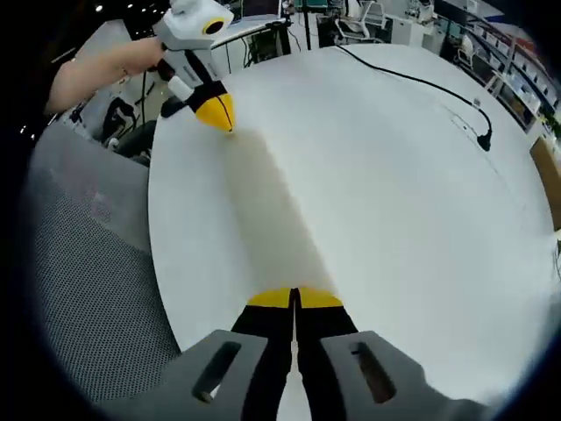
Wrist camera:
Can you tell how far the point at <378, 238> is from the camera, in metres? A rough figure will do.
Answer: 0.17 metres
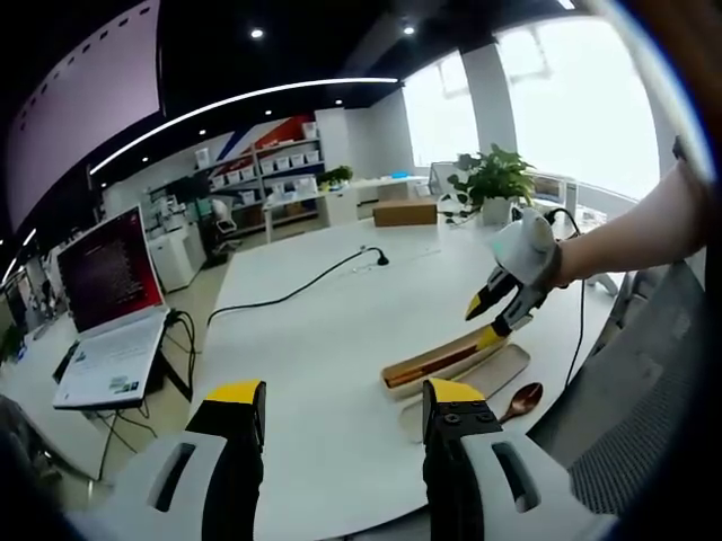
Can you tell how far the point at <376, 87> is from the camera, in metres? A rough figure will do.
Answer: 4.08 metres
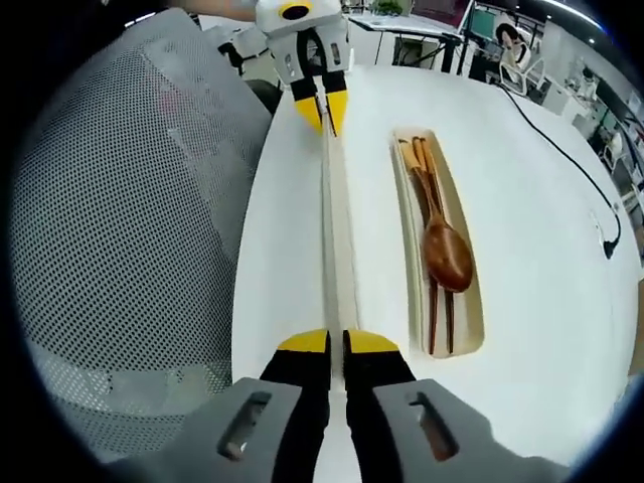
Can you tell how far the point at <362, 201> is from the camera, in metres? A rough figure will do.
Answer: 0.20 metres
